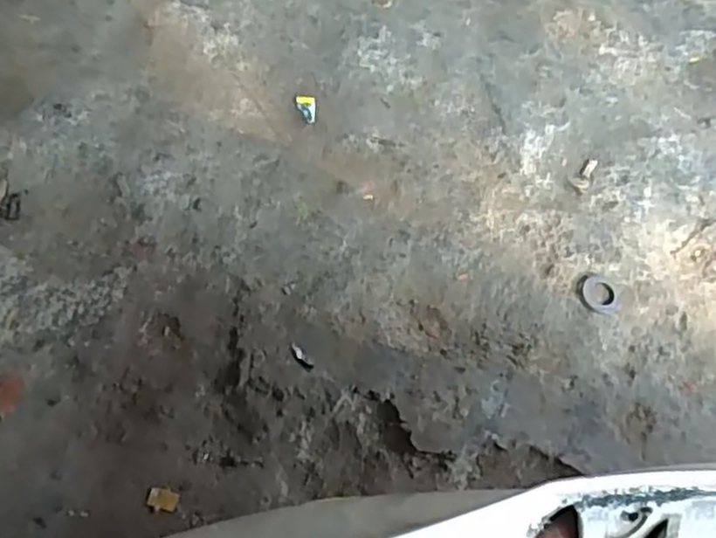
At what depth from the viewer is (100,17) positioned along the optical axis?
95.6 centimetres

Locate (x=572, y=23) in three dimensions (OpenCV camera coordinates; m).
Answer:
(0.308, -0.353, 1.005)

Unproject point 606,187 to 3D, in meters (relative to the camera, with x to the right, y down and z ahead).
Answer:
(0.304, -0.100, 0.857)

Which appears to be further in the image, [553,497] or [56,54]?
[56,54]

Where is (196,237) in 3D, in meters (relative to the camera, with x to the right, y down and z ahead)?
(-0.178, -0.035, 0.770)

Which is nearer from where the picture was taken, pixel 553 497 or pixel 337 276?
pixel 553 497

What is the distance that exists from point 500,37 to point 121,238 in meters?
0.583

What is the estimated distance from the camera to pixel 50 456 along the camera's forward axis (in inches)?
25.55

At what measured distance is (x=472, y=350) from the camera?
721mm

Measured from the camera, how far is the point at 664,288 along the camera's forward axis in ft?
2.564

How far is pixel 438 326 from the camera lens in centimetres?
74.1

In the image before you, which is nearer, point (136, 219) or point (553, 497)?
point (553, 497)

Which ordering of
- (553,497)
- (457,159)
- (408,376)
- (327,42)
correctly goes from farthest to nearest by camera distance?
(327,42)
(457,159)
(408,376)
(553,497)

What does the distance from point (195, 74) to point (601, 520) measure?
0.861 m

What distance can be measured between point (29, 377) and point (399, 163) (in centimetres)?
47.3

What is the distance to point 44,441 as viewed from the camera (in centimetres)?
65.5

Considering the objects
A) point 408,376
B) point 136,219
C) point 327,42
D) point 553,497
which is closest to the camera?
point 553,497

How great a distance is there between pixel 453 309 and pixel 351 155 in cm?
23.9

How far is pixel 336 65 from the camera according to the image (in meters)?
0.949

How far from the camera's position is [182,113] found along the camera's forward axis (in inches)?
34.67

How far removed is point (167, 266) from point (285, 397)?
19.9 centimetres

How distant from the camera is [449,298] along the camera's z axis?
2.508ft

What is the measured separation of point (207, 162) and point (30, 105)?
228mm
